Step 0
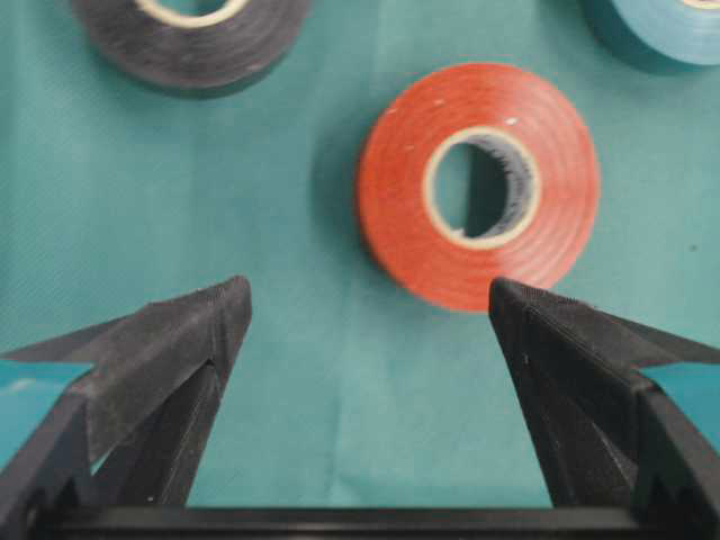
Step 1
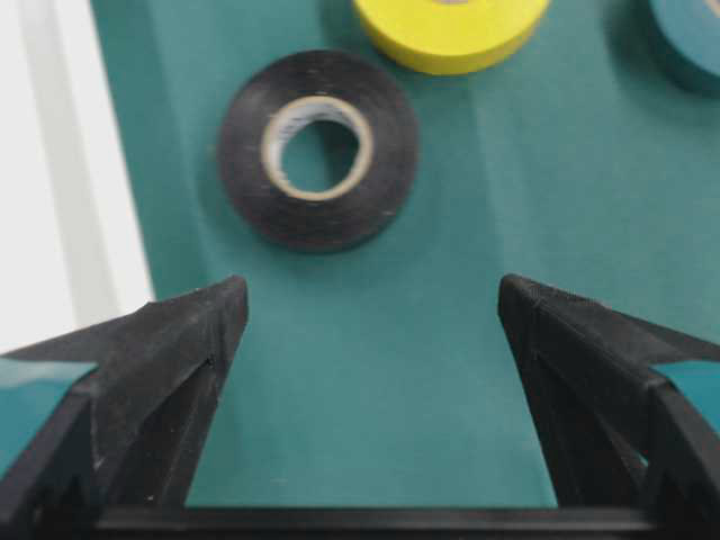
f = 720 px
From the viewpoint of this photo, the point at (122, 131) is 270 mm away.
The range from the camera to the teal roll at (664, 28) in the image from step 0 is 225 mm.
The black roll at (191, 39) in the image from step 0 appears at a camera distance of 198 mm.
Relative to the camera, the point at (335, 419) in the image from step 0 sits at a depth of 225 mm.
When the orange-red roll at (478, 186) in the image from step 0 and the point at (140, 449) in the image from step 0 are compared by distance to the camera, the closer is the point at (140, 449) in the image from step 0.
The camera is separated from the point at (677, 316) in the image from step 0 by 247 mm.
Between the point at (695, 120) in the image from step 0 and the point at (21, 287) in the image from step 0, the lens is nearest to the point at (21, 287) in the image from step 0.
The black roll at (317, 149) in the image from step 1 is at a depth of 265 mm.
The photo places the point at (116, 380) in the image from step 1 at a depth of 103 mm.
